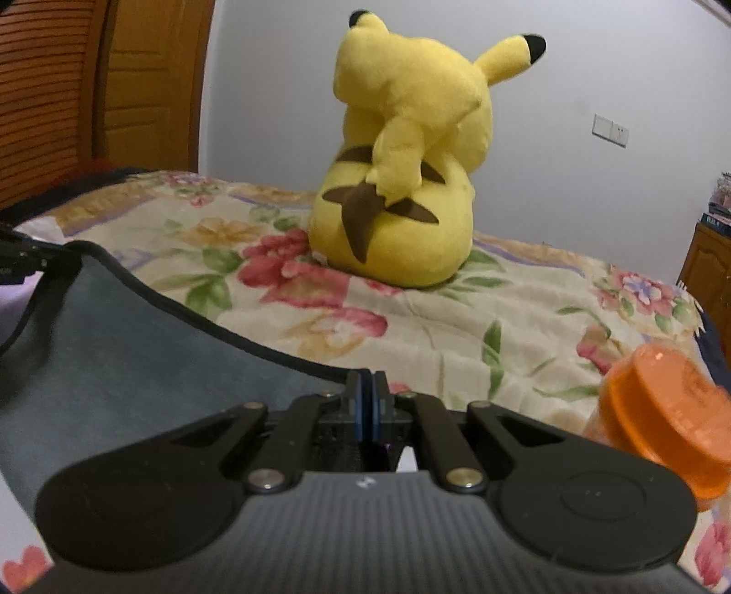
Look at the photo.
[INFO] 3D distance between pixel x=421, y=386 and pixel x=504, y=373: 95 millimeters.
[INFO] larger camera distance pixel x=504, y=373 or pixel x=173, y=467: Pixel x=504, y=373.
[INFO] far object pixel x=421, y=386 vs pixel x=135, y=255: Pixel x=135, y=255.
[INFO] pixel x=447, y=117 depth from viewpoint: 337 millimeters.
[INFO] range delta pixel x=380, y=11 minus pixel x=393, y=121: 699 millimeters.
[INFO] pixel x=173, y=467 to pixel x=393, y=121 straight line: 383 millimeters.
